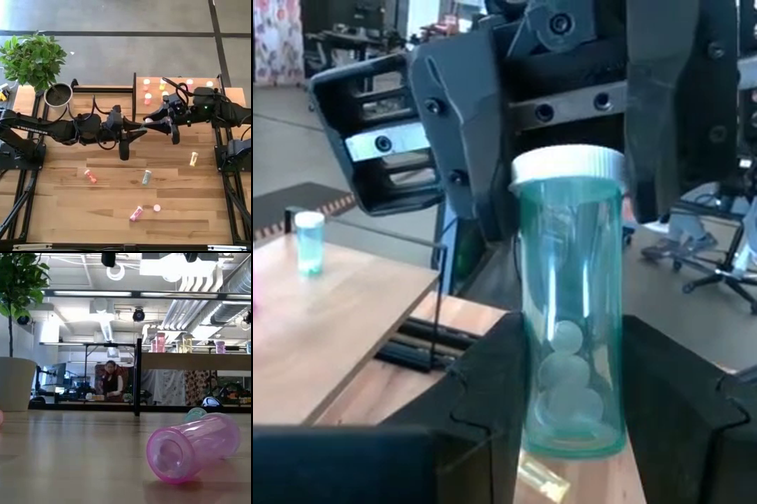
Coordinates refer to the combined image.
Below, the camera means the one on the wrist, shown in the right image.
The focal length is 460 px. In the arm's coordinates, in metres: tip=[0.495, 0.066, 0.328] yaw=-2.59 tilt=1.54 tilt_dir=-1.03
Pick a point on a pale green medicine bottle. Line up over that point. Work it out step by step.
Pale green medicine bottle: pixel (568, 305)
Where the gripper would land: (579, 337)
Gap right in the image ≈ -0.005 m
Gap up in the image ≈ -0.009 m (measured in the arm's xy plane; from this camera angle, the point appears above the landing spot)
Image right, in the arm's axes = (cos(yaw), sin(yaw)) = (cos(-2.59), sin(-2.59)) = (-0.852, -0.524)
Image up, in the arm's axes = (-sin(yaw), cos(yaw)) = (0.524, -0.852)
Move = gap right × image right + gap up × image up = -0.005 × (-0.852, -0.524) + (-0.009) × (0.524, -0.852) = (0.000, 0.010) m
New position = tip + move = (0.495, 0.066) + (0.000, 0.010) = (0.495, 0.076) m
Distance to move = √(0.000² + 0.010²) = 0.010 m
Lined up before moving (within 0.02 m)? 0.010 < 0.02, so yes
